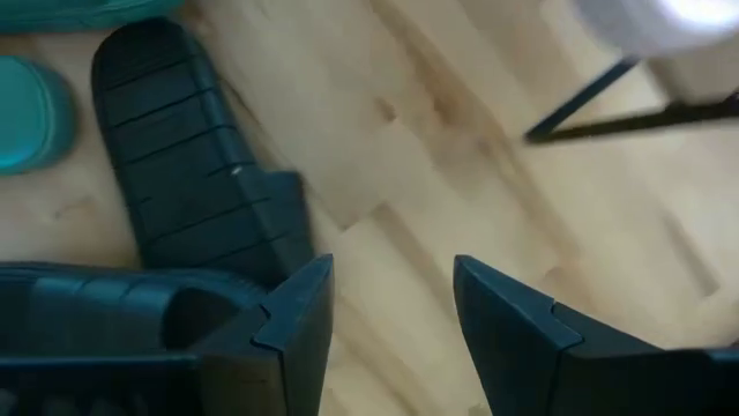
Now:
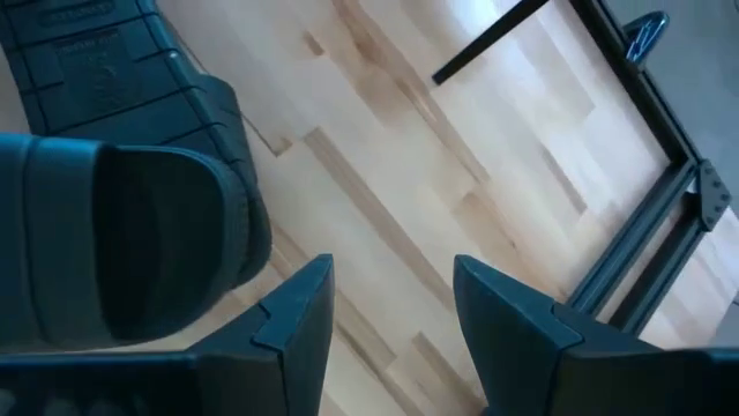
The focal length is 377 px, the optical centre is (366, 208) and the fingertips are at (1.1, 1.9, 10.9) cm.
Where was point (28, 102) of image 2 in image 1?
[132, 213]
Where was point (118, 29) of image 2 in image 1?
[193, 144]
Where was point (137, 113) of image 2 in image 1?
[210, 225]
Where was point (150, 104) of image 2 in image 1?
[220, 217]
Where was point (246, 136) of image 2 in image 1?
[310, 218]
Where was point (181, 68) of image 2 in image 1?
[243, 185]
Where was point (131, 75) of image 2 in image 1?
[204, 190]
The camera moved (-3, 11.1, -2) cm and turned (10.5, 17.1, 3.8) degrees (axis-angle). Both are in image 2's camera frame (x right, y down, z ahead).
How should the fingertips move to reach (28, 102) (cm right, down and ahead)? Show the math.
Match in image 1: (132, 213)
Lens distortion: small
Corrected for the turn = (132, 213) rotated by (-10.5, -17.1, -3.8) degrees = (-74, 321)
Parallax in y = 321 − 102 = 219 px
Pixels from centre = 321 − 208 = 113 px
Depth = (focal length × move down − pixels from centre × move ahead) / parallax = (377 × 11.1 − 113 × (-2)) / 219 = (4184.7 − (-226)) / 219 = 4410.7 / 219 = 20.1 cm
Right of the camera ≈ -18.3 cm
Down from the camera ≈ -5.7 cm
From the fingertips = (right, down, depth) − fingertips = (-18.3, -5.7, 20.1) − (1.1, 1.9, 10.9) = (-19.4, -7.6, 9.2) cm
If I closed now, would that point be between the fingertips? no
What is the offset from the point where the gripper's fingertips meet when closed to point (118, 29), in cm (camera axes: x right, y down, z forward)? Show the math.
Match in image 1: (193, 144)
Lens distortion: small
Corrected for the turn = (193, 144) rotated by (-10.5, -17.1, -3.8) degrees = (31, 226)
Parallax in y = 226 − 29 = 197 px
Pixels from centre = 226 − 208 = 18 px
Depth = (focal length × move down − pixels from centre × move ahead) / parallax = (377 × 11.1 − 18 × (-2)) / 197 = (4184.7 − (-36)) / 197 = 4220.7 / 197 = 21.4 cm
Right of the camera ≈ -14.3 cm
Down from the camera ≈ -10.3 cm
From the fingertips = (right, down, depth) − fingertips = (-14.3, -10.3, 21.4) − (1.1, 1.9, 10.9) = (-15.4, -12.2, 10.5) cm
If I closed now, would that point be between the fingertips? no
